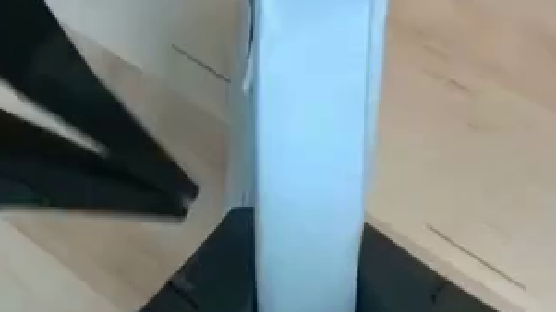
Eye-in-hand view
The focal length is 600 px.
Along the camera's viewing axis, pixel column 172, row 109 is 18.1 centimeters out.
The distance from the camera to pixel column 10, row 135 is 11.9 centimeters.
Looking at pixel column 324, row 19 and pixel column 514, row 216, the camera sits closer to pixel column 324, row 19.
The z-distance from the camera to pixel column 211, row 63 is 17.3 centimeters.
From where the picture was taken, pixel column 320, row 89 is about 7.4 centimeters away.
